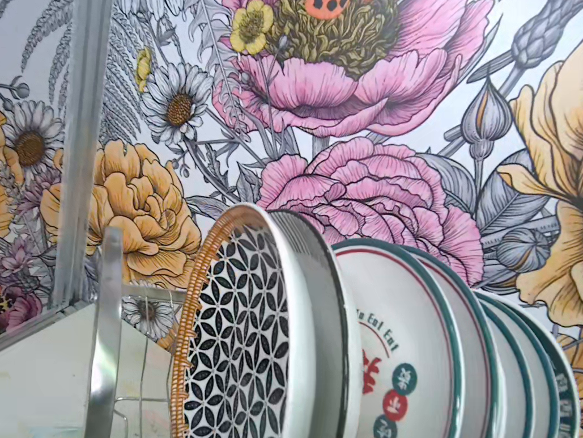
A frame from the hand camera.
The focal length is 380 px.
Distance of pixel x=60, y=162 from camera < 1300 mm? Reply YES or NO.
YES
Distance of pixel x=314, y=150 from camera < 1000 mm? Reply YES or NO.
YES
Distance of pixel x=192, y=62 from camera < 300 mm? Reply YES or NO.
NO
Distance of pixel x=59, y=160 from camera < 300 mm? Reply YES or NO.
NO
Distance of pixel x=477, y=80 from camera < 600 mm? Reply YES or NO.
YES
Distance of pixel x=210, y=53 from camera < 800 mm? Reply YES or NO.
YES
